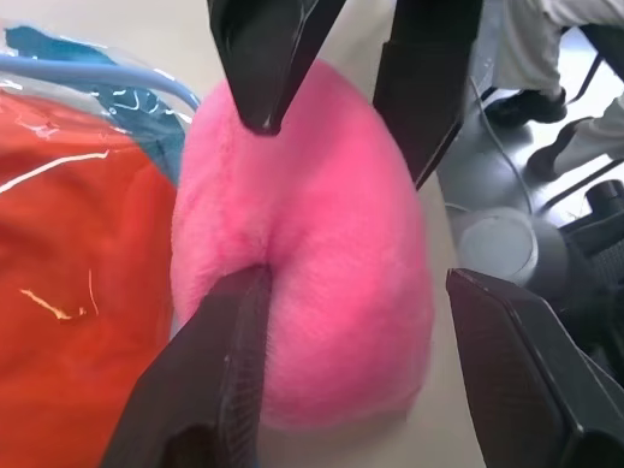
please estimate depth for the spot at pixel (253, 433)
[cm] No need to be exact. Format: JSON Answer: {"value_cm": 8}
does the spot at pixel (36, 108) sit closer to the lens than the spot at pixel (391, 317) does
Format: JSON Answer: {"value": false}
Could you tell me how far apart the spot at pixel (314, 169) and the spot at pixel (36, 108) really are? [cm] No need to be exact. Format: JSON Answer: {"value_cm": 10}
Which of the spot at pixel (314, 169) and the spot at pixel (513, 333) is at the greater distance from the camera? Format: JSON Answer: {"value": "spot at pixel (314, 169)"}
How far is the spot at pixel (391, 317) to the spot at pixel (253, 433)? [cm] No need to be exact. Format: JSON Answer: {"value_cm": 3}
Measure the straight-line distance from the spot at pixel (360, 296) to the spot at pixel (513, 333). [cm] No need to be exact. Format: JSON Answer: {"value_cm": 3}
